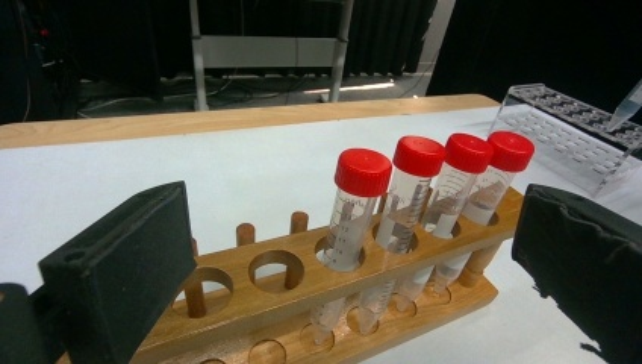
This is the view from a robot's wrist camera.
> Determine whether point (250, 31) is positioned at a distance of less than 3 m from the camera.
yes
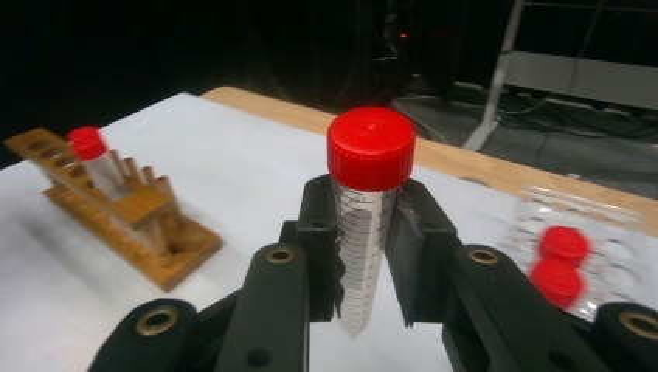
> Determine whether point (382, 55) is positioned at a distance of less than 4 m from the camera.
yes
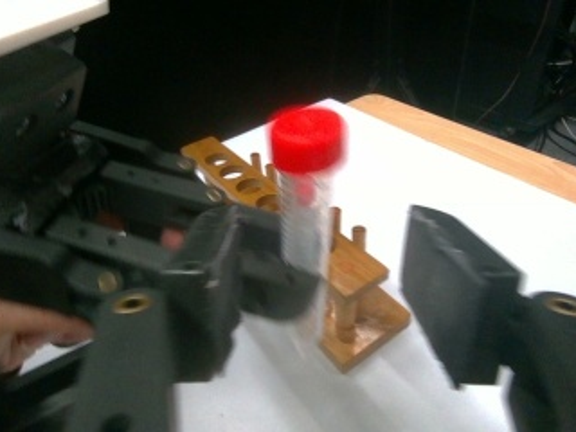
> Determine whether point (249, 218) is positioned at a distance of less than 0.1 m from the camera.
no
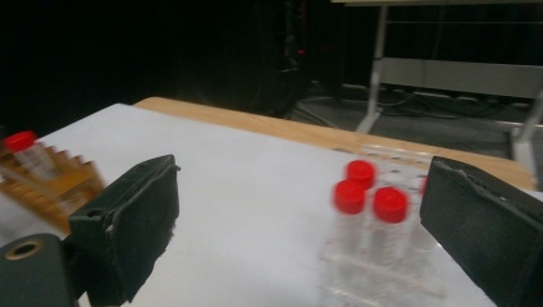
> Determine whether point (32, 114) is positioned at a distance of less than 2.2 m from the camera.
yes
